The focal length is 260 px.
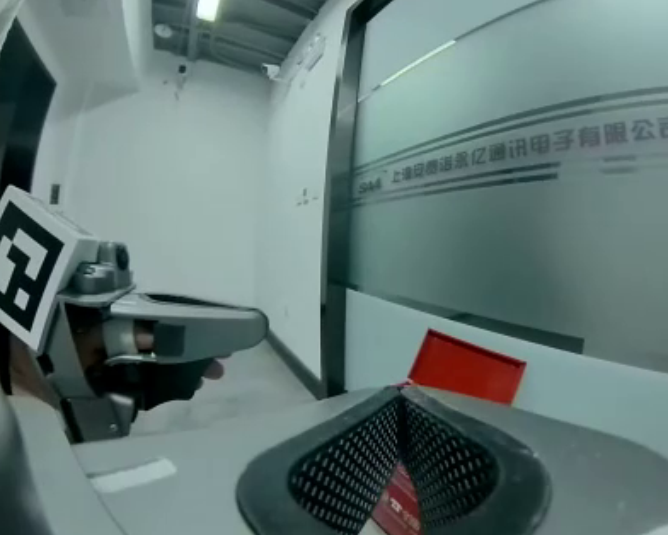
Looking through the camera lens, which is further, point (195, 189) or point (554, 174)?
point (195, 189)

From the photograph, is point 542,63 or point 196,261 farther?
point 196,261

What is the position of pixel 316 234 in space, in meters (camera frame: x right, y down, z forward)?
(-0.117, -0.212, 1.663)

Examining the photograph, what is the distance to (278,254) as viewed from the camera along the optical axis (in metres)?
2.452

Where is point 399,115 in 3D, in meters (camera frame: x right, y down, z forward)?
(0.266, -0.683, 1.013)

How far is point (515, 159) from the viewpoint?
22.58 inches

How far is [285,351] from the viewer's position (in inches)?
94.34

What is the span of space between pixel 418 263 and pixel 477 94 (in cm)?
65.1

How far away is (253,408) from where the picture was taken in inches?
66.33

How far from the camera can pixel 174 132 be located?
9.425ft

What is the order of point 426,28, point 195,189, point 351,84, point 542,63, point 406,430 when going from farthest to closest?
1. point 195,189
2. point 351,84
3. point 426,28
4. point 542,63
5. point 406,430

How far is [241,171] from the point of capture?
128.22 inches

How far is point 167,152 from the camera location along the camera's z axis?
287.7 cm

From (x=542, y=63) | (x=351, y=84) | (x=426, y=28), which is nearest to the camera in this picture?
(x=542, y=63)

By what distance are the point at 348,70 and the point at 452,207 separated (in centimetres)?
113.1

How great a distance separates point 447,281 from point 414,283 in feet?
0.538

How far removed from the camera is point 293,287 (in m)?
2.076

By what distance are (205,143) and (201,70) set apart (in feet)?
3.439

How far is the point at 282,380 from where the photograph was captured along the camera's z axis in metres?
2.101

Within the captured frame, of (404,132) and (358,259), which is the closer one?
(404,132)

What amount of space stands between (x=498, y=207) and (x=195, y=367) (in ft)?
2.558

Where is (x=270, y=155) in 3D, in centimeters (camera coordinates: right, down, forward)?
(-76.8, -126.4, 286.7)

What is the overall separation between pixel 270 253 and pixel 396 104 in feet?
6.678
